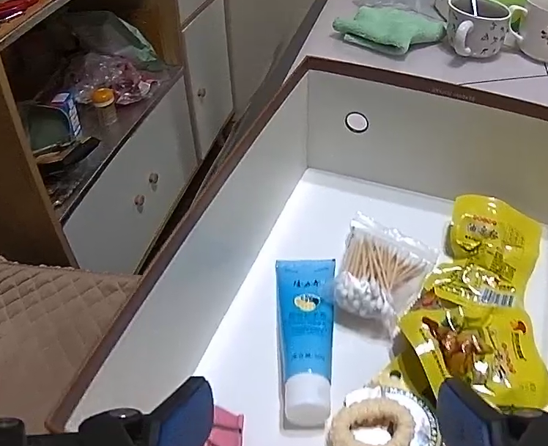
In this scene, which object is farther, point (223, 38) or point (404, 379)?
point (223, 38)

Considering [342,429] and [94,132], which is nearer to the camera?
[342,429]

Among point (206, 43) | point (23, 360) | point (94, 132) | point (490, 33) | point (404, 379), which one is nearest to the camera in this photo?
point (404, 379)

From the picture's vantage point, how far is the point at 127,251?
1.208m

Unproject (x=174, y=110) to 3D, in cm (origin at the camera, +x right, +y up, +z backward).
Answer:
(-25.0, 28.2, -133.5)

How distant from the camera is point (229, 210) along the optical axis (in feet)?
1.174

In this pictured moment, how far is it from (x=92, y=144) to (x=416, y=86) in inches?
27.84

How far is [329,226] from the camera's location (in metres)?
0.459

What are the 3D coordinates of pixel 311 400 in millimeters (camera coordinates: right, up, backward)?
(21, -106, -313)

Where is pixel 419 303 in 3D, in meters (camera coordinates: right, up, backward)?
(0.102, -0.056, -0.373)

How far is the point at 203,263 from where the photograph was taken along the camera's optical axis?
13.19 inches

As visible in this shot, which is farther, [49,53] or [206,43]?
[206,43]

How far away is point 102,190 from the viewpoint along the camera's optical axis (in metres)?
1.063

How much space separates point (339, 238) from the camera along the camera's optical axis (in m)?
0.449

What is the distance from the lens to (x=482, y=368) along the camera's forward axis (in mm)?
324

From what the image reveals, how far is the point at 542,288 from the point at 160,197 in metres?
1.078

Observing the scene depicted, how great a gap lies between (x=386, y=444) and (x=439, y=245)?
0.189 meters

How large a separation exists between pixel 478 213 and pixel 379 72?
0.453 feet

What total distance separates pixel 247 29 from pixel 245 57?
0.309 ft

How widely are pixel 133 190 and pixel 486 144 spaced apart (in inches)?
35.93

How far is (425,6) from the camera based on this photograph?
783 millimetres

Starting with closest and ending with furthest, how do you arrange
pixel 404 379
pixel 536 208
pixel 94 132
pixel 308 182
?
1. pixel 404 379
2. pixel 536 208
3. pixel 308 182
4. pixel 94 132

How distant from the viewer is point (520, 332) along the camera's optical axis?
1.179 ft
